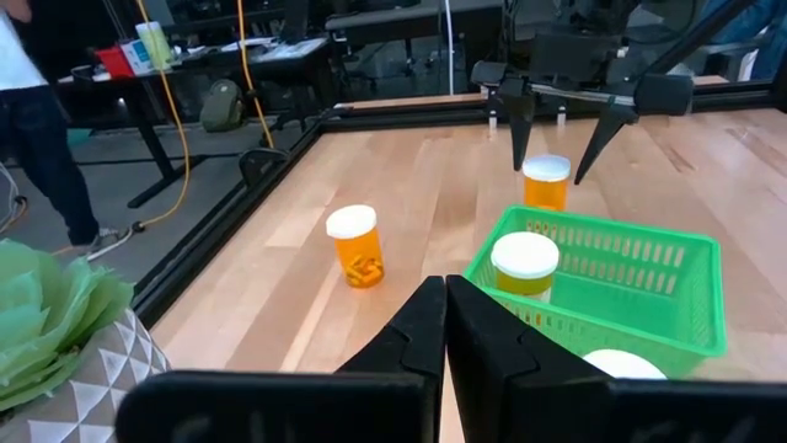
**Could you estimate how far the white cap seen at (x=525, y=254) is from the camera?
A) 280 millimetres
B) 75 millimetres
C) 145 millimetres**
A

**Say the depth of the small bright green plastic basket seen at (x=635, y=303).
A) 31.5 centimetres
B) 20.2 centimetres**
A

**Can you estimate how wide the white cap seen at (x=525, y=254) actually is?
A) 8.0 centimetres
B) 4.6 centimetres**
B

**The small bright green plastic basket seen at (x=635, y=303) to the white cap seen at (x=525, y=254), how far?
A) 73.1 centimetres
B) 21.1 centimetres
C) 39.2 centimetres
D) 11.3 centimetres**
D

